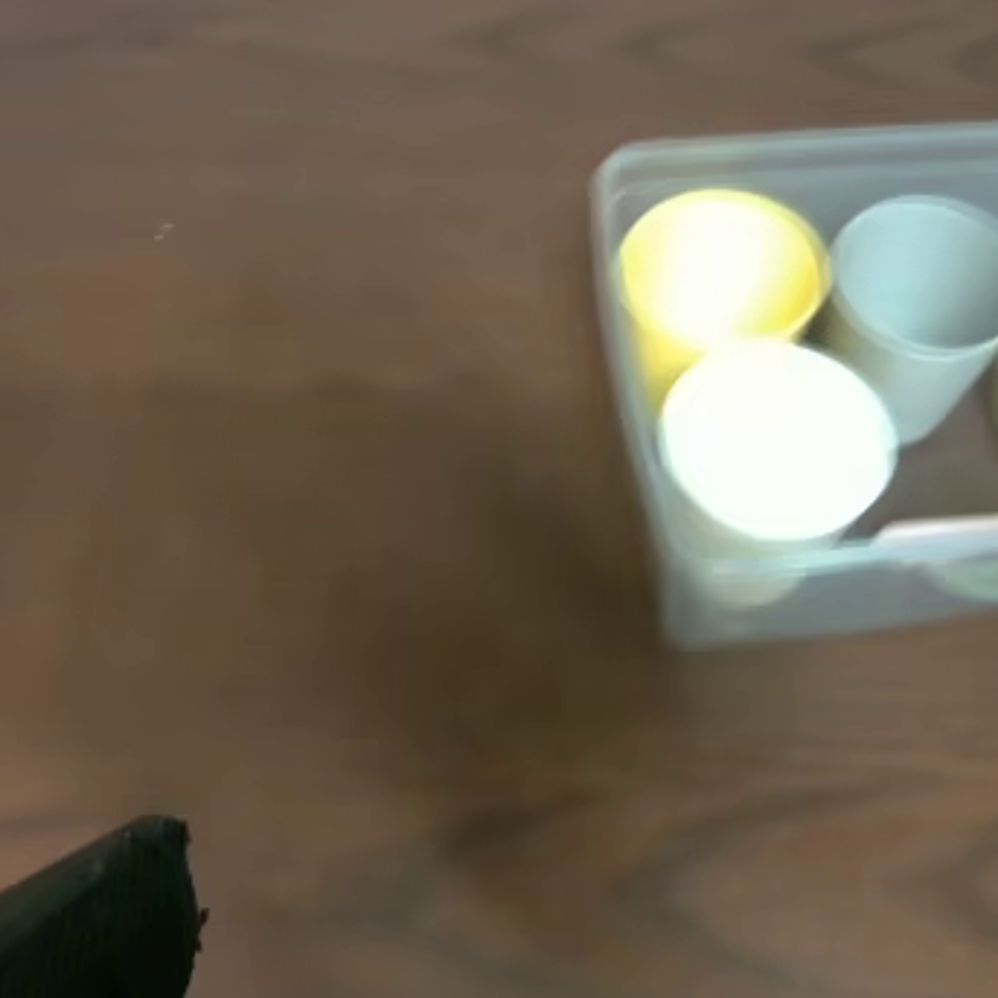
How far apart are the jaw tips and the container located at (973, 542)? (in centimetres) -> ~23.0 cm
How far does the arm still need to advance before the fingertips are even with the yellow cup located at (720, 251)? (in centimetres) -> ~32.2 cm
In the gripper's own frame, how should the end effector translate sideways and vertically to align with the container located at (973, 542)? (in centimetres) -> right: 10.8 cm, then down: 6.3 cm
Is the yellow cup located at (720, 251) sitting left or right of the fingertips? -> right
